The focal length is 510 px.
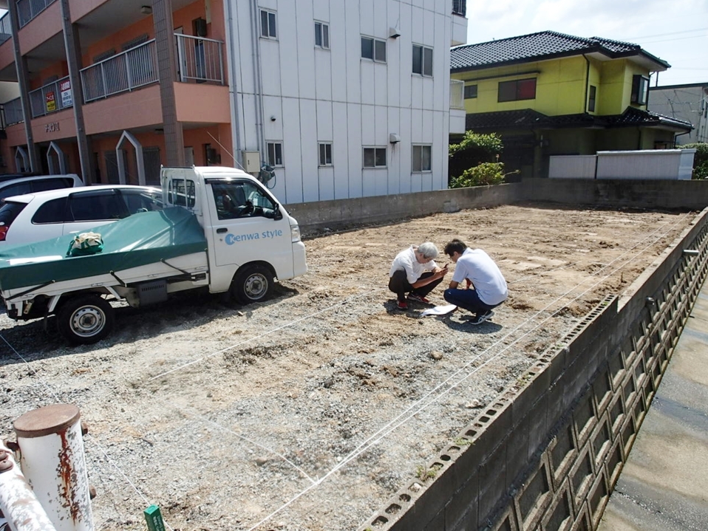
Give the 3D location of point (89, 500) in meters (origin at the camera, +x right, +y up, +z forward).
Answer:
(-0.86, -0.76, 1.65)

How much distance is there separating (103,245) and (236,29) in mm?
7830

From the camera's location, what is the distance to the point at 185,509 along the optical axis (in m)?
2.92

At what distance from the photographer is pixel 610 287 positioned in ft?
25.1

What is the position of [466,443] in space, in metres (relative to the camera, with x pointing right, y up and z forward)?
(0.69, -1.09, 3.10)

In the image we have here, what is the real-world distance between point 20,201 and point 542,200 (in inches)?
719

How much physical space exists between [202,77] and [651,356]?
34.9 feet

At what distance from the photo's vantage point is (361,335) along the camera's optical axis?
5.70 m

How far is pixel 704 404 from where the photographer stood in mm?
8173

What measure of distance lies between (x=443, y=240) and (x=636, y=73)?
19.0 meters

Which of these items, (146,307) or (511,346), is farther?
(146,307)

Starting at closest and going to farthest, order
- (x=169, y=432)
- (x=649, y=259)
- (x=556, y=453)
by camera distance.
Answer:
(x=169, y=432), (x=556, y=453), (x=649, y=259)

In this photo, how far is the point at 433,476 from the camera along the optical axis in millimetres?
2847

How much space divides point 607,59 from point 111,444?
25.6m

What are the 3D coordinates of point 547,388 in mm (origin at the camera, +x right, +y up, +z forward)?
(1656, -1058, 4337)

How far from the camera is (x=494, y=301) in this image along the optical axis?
5903 mm

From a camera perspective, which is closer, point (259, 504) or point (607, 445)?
point (259, 504)

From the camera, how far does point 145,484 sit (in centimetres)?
315

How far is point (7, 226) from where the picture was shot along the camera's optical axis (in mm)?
6734

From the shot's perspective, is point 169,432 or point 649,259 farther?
point 649,259

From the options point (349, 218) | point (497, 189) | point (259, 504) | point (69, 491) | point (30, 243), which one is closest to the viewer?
point (69, 491)

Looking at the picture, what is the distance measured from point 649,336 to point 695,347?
3.42 meters

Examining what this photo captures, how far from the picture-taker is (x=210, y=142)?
505 inches
